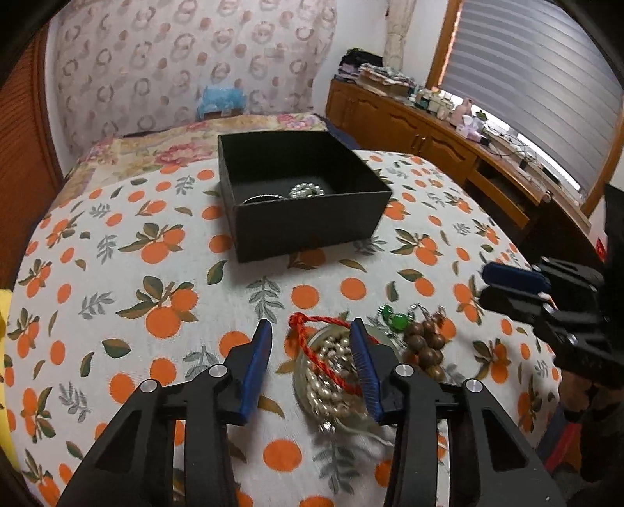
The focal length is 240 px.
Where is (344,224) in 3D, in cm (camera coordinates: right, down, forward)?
(2.7, -3.4, 19.3)

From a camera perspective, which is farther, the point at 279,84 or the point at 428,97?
the point at 279,84

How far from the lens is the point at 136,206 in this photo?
20.2 cm

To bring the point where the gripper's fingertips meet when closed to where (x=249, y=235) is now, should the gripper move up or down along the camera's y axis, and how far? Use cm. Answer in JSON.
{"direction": "up", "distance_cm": 5.6}

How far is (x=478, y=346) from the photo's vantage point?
170mm

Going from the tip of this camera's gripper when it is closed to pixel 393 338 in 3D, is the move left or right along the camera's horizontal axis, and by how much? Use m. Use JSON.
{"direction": "right", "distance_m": 0.060}

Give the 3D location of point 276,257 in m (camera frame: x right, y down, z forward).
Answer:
(-0.029, -0.006, 0.193)

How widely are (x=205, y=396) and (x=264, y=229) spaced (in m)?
0.120

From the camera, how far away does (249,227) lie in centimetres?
15.5

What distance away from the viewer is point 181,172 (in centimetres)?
24.7

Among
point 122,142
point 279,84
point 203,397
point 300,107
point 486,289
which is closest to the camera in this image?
point 203,397

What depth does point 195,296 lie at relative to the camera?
6.20 inches

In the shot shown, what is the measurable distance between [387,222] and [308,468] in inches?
9.35

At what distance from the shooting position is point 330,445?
0.366 feet

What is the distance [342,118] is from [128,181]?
2050 mm

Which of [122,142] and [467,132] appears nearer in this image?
[122,142]

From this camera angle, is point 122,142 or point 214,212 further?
point 122,142

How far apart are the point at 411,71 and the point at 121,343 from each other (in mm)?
2316

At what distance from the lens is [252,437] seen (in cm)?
10.8

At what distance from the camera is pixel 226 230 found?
0.202 metres

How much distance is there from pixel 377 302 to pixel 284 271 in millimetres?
77

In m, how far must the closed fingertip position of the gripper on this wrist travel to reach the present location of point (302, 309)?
0.038

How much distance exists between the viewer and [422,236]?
24.8 centimetres

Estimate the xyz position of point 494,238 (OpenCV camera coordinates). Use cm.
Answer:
(28.2, -4.1, 29.1)

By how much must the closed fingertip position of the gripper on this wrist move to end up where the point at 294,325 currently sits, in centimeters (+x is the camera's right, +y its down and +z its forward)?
(-1.1, 0.5, 2.3)

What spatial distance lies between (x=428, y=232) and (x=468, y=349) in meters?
0.143

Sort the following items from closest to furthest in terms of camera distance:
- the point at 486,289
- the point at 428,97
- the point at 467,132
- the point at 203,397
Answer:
the point at 203,397 → the point at 486,289 → the point at 467,132 → the point at 428,97
